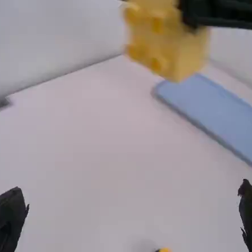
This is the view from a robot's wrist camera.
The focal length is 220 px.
Q1. Wrist camera view: which way, up or down, to aim the gripper at the yellow block at [169, 40]?
A1. up

Q2. How far to go forward till I'm level with the yellow block at [169, 40]? [m]
A2. 0.017 m

